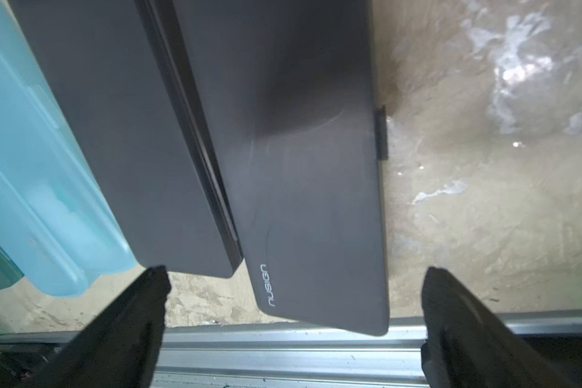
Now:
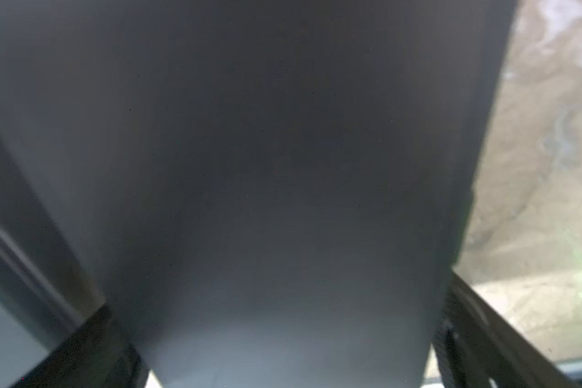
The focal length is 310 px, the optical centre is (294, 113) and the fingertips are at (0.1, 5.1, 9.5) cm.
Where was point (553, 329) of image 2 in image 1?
[535, 275]
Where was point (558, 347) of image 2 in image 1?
[546, 295]
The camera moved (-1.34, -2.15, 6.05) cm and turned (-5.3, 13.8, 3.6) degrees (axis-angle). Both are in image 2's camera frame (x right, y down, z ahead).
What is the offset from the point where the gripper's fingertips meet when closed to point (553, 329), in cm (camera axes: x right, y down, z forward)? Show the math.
In image 1: (535, 275)
Lens distortion: small
Corrected for the turn = (535, 275) rotated by (5.3, -13.8, -3.6) degrees = (433, 211)
Shift in x = 433 - 553 = -120 px
Pixels from centre = 433 - 294 = 139 px
Depth = (focal length * move right - pixels from centre * move ahead) / shift = (310 * (-1.34) - 139 * 6.05) / (-120) = (-415.4 - 840.95) / (-120) = -1256.35 / (-120) = 10.5 cm
Right of the camera ~ 8.8 cm
Down from the camera ~ 6.9 cm
From the fingertips = (right, down, depth) - fingertips = (8.8, 6.9, 10.5) - (0.1, 5.1, 9.5) = (8.7, 1.8, 1.0) cm
Would closing now pinch that exact spot? no
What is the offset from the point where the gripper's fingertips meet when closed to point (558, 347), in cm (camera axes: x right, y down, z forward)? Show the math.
In image 1: (546, 295)
Lens distortion: small
Corrected for the turn = (546, 295) rotated by (5.3, -13.8, -3.6) degrees = (441, 225)
Shift in y = 225 - 347 = -122 px
Pixels from centre = 225 - 113 = 112 px
Depth = (focal length * move down - pixels from centre * move ahead) / shift = (310 * (-2.15) - 112 * 6.05) / (-122) = (-666.5 - 677.6) / (-122) = -1344.1 / (-122) = 11.0 cm
Right of the camera ~ 9.4 cm
Down from the camera ~ 7.8 cm
From the fingertips = (right, down, depth) - fingertips = (9.4, 7.8, 11.0) - (0.1, 5.1, 9.5) = (9.3, 2.7, 1.5) cm
Would closing now pinch that exact spot? no
